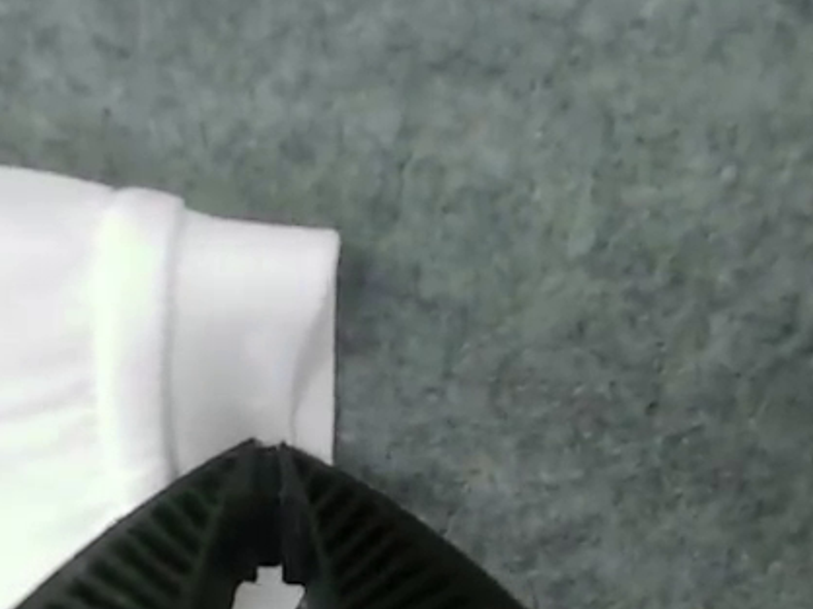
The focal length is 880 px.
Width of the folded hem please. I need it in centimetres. 2.1
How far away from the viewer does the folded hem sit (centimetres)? 11.0
